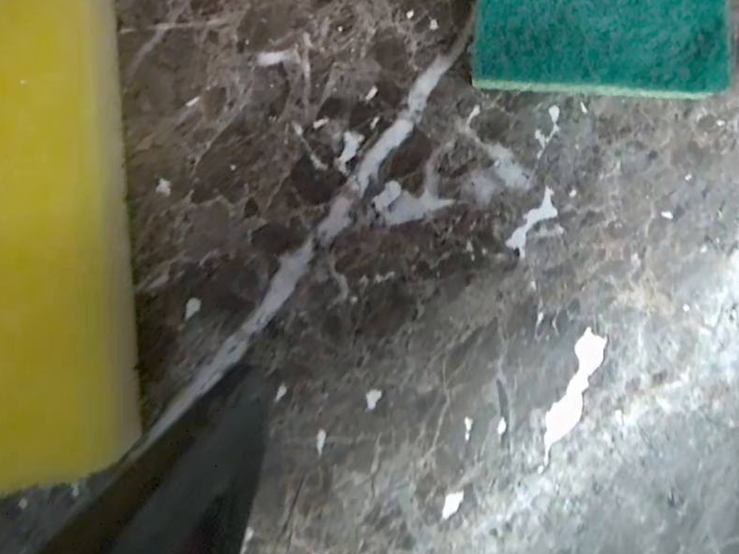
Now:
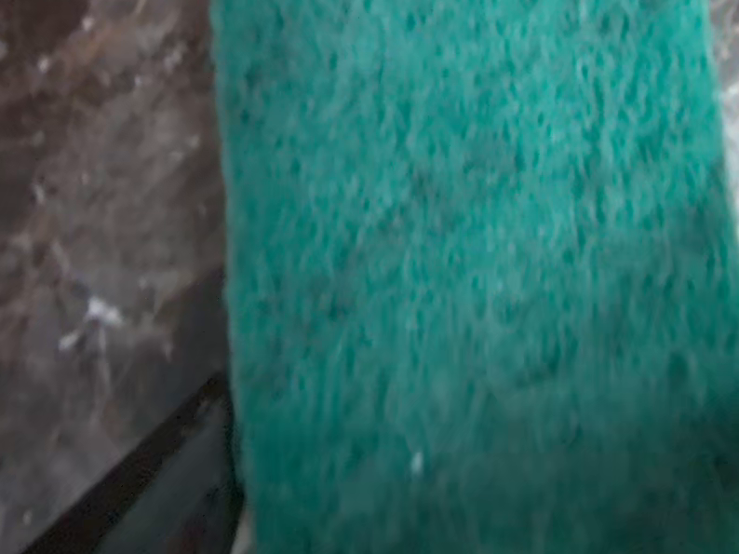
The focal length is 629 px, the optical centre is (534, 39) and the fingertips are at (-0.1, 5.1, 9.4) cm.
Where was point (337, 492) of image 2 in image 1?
[521, 1]
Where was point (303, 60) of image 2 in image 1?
out of view
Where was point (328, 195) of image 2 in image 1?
out of view
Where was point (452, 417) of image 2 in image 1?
out of view
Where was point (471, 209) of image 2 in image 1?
out of view
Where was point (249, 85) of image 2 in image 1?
out of view
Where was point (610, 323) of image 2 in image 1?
out of view
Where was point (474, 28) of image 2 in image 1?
out of view
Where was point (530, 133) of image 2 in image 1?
out of view
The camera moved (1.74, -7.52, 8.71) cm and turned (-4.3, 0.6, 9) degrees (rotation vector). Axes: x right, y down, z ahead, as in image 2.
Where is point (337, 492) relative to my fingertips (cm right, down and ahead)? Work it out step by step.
Same point in image 1: (521, 1)
Lens distortion: small
Without the rotation = (521, 1) rotated by (4.3, -0.6, -9) degrees = (505, -43)
Disparity in y = -43 - 492 = -535 px
Pixels from centre = -43 - 39 = -82 px
Depth = (focal length * move down - pixels from centre * move ahead) / disparity = (629 * (-7.52) - (-82) * 8.71) / (-535) = (-4730.08 - (-714.22)) / (-535) = -4015.86 / (-535) = 7.5 cm
Right of the camera: about -2.4 cm
Down from the camera: about 5.1 cm
From the fingertips = (right, down, depth) - fingertips = (-2.4, 5.1, 7.5) - (-0.1, 5.1, 9.4) = (-2.3, 0.0, -1.9) cm
Between the fingers? maybe
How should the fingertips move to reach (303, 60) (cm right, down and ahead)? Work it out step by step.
Same point in image 1: out of view, so can't triangulate
Depth by eye: about 8.4 cm
Right of the camera = (x - centre x) * depth / focal length = (303 - 534) * 8.4 / 629 = -3.1 cm
Down from the camera = (y - centre y) * depth / focal length = (60 - 39) * 8.4 / 629 = 0.3 cm
From the fingertips = (right, down, depth) - fingertips = (-3.1, 0.3, 8.4) - (-0.1, 5.1, 9.4) = (-3.0, -4.8, -1.0) cm
Between the fingers? no
